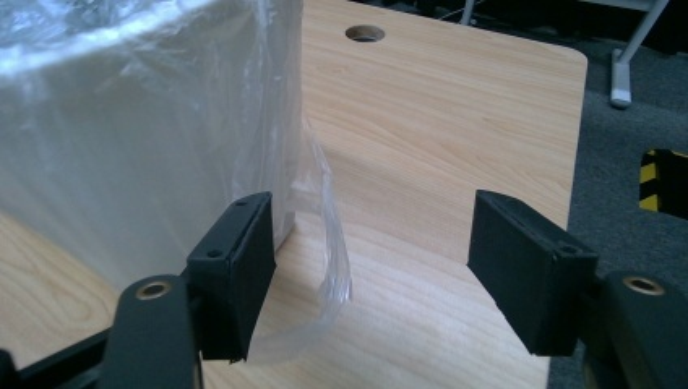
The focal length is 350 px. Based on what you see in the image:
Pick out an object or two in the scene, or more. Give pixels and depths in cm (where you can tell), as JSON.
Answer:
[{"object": "bin", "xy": [122, 146]}, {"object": "bag", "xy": [328, 243], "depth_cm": 22.5}]

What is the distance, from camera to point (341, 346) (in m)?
0.19

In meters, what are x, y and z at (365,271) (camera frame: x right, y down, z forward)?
(0.014, 0.048, 0.219)

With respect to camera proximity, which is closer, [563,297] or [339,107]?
[563,297]

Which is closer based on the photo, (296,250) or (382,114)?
(296,250)

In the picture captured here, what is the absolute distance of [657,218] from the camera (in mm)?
1131

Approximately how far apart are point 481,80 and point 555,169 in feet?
0.44

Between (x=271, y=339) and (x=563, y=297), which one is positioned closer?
(x=563, y=297)

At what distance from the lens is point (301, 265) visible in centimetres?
22.1

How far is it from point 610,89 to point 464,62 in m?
1.64

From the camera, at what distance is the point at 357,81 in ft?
1.20

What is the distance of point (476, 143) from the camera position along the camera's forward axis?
0.30 m

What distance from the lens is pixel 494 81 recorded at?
0.37 m

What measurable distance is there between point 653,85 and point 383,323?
212.9 cm

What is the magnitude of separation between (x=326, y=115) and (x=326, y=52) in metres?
0.12

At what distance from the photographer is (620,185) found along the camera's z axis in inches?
48.29

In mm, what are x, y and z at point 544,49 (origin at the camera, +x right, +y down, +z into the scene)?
(240, -173, 418)

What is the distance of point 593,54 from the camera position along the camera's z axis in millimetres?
1838
